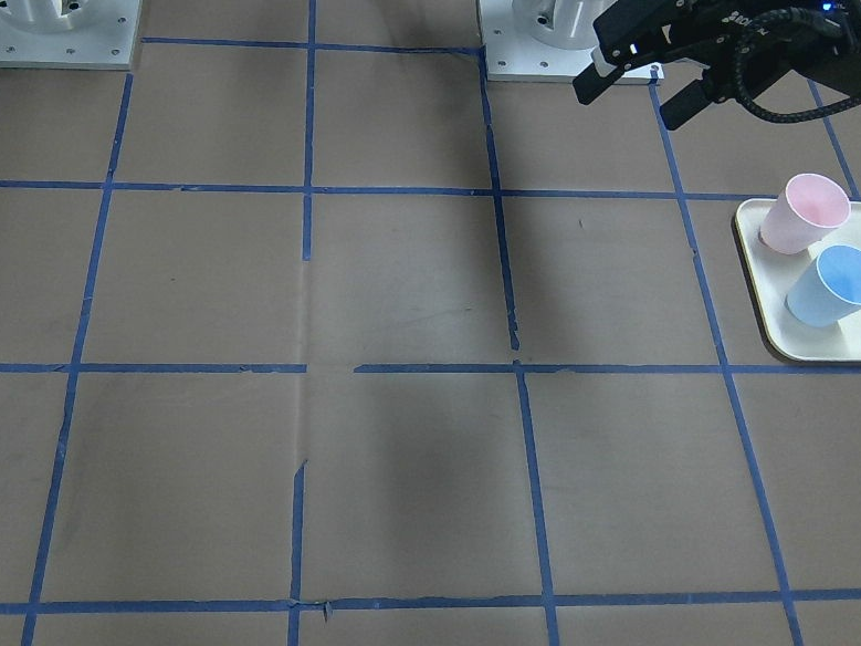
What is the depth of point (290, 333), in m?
0.870
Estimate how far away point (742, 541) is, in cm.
78.0
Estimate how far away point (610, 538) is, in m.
0.778
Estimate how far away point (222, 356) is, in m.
0.858
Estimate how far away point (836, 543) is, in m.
0.785
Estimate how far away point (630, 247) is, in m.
0.949
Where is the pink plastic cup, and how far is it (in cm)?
(812, 205), 93.6 cm
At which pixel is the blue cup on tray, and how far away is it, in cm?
(841, 280), 89.6 cm
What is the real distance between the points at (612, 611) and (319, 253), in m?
0.487
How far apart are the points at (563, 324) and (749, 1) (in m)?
0.500
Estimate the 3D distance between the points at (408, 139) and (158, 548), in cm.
57.2
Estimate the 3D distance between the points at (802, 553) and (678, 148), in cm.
51.2
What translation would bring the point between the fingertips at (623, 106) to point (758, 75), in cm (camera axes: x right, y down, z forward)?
8.7, -1.7, -2.4
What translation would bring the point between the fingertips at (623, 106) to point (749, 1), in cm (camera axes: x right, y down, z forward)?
3.7, -4.0, -11.3
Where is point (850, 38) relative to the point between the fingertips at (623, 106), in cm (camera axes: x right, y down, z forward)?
6.1, -0.3, -16.8
